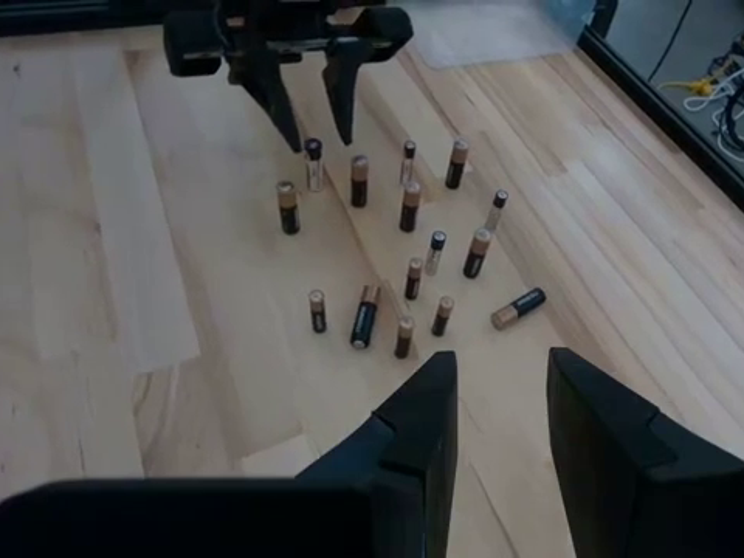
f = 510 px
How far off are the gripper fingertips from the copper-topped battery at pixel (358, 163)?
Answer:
32.4 centimetres.
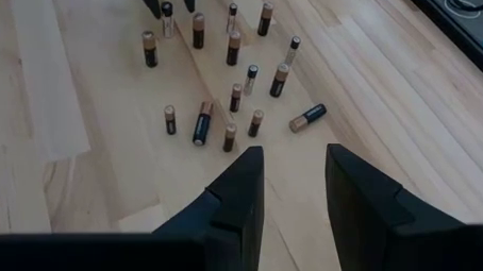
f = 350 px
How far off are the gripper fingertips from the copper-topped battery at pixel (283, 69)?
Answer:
27.9 centimetres.
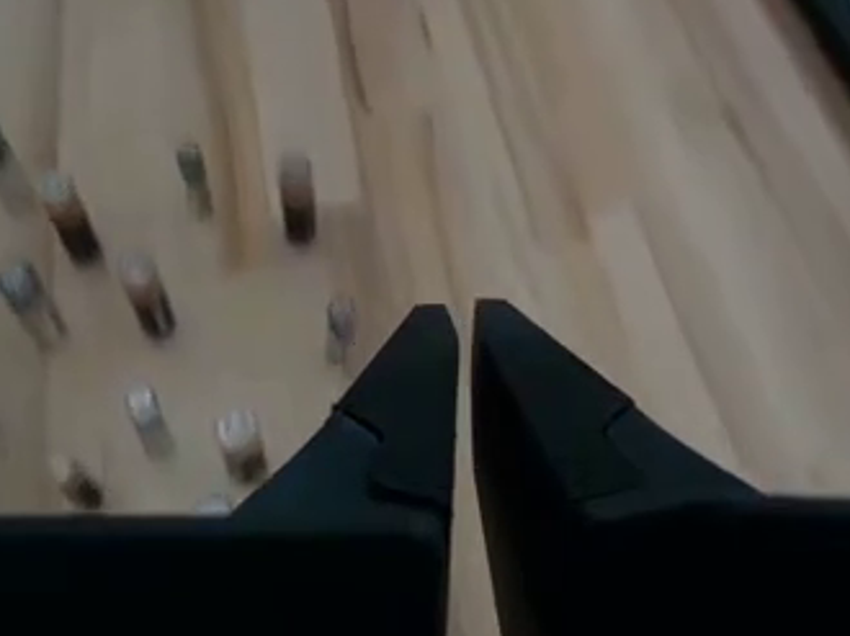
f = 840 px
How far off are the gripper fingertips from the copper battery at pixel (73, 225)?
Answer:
23.9 centimetres.
